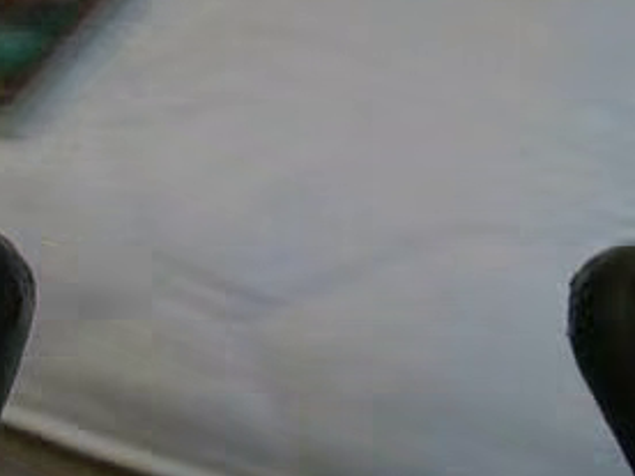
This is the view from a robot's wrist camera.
In this picture, how far from the camera is the spot at (366, 150)?
1: 9.0 cm 2: 18.8 cm 3: 83.3 cm 4: 39.6 cm
4
how far between the spot at (562, 189) and the spot at (134, 336)
1: 10.0 cm 2: 17.7 cm
2
Nearer to camera: the spot at (83, 442), or the spot at (422, 109)?
1: the spot at (422, 109) 2: the spot at (83, 442)
2
Hey, which is nearer the camera, the spot at (327, 100) or the spot at (424, 355)?
1: the spot at (327, 100) 2: the spot at (424, 355)
2
How far is the spot at (134, 336) from me, looking through this camera?
1: 153.6 cm 2: 35.2 cm 3: 73.5 cm
2
